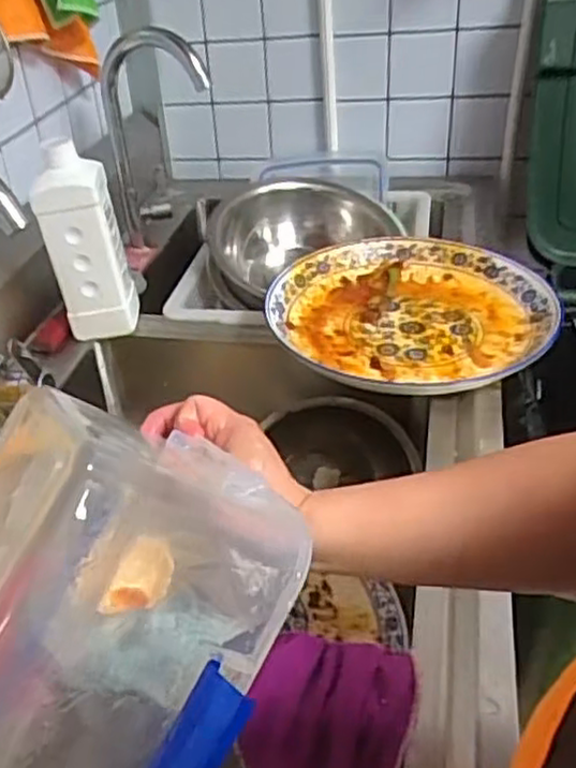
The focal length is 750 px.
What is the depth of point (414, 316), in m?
0.81
